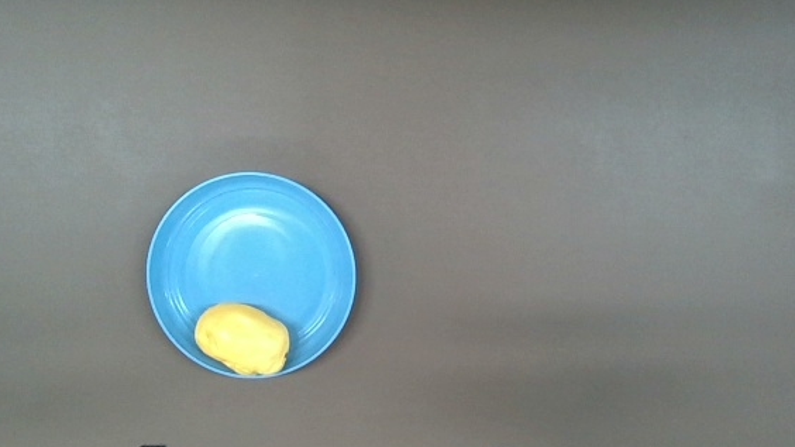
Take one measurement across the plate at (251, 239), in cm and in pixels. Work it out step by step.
True span ≈ 20.0 cm
Opposite edges: (147, 275), (355, 275)
Apparent span = 355 − 147 = 208 px
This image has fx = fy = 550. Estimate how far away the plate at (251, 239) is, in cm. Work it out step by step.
Distance from the camera = focal length × true span ÷ apparent span = 550 × 20.0 ÷ 208 = 52.9 cm
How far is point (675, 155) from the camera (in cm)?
55.1
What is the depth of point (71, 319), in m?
0.544
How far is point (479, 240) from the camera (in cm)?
55.2
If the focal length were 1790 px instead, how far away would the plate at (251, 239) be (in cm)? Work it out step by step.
Distance from the camera = focal length × true span ÷ apparent span = 1790 × 20.0 ÷ 208 = 172.1 cm
